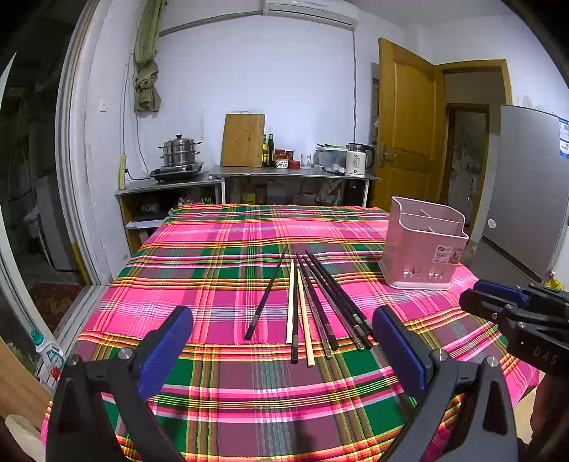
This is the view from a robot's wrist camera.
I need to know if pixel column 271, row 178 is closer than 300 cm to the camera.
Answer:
yes
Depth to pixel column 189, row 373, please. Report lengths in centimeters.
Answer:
~19.1 cm
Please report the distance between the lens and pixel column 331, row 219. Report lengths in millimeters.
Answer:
~635 mm
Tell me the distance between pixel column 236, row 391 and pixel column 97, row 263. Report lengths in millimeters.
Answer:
~1359 mm
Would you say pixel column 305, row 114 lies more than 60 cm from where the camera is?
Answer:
yes
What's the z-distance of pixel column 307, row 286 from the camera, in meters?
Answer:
~0.343 m
